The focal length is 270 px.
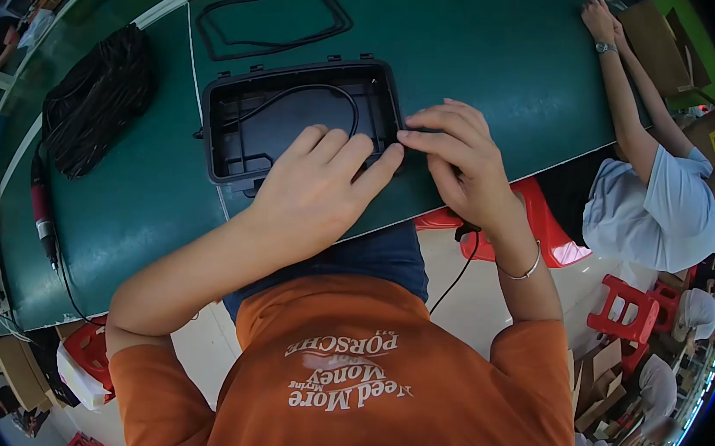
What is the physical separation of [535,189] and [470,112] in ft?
1.827

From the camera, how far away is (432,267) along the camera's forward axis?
1072 millimetres

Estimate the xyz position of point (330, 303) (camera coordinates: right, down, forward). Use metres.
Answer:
(-0.035, 0.105, 0.334)

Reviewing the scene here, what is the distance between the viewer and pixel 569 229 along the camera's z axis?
1.734 feet

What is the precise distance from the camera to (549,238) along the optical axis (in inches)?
23.51

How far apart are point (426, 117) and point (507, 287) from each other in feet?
0.780

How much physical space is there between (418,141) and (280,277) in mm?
328

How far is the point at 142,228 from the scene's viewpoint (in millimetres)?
257

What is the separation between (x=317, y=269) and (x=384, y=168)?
275 millimetres

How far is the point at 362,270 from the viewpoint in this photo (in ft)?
1.523

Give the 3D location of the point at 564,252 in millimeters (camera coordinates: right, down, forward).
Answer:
(624, 91, 617)

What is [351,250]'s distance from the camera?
1.502 feet

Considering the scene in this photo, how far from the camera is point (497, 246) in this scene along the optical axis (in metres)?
0.259

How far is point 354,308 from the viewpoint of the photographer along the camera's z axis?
1.059 feet

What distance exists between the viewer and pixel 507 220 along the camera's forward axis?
0.745ft

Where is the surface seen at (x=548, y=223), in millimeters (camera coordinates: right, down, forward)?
(523, 3, 590)
